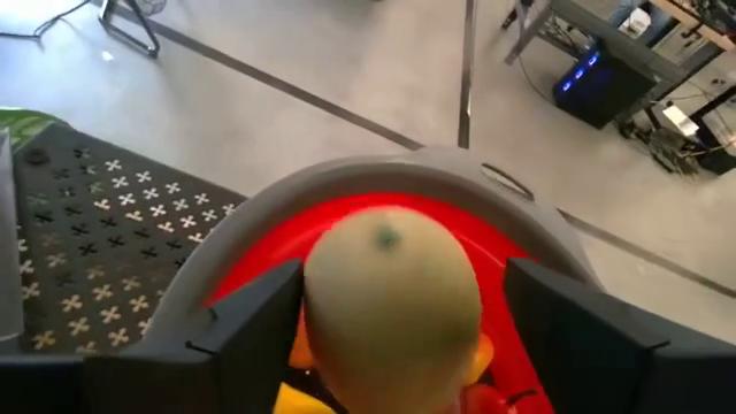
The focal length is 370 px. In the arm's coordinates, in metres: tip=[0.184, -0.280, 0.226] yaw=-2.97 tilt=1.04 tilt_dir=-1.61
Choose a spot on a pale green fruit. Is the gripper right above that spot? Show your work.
Pale green fruit: pixel (391, 300)
Where the gripper would land: (411, 269)
Gap right in the image ≈ -0.012 m
Gap up in the image ≈ -0.017 m
Image right, in the arm's axes = (cos(yaw), sin(yaw)) = (cos(-2.97), sin(-2.97)) = (-0.985, -0.171)
Image up, in the arm's axes = (-sin(yaw), cos(yaw)) = (0.171, -0.985)
Move = gap right * image right + gap up * image up = -0.012 * (-0.985, -0.171) + (-0.017) * (0.171, -0.985) = (0.009, 0.019) m
Goal = tip + move = (0.184, -0.280) + (0.009, 0.019) = (0.193, -0.261) m
Length of the move = sqrt(0.009^2 + 0.019^2) = 0.021 m
Lined up (within 0.02 m)? 0.021 >= 0.02, so no
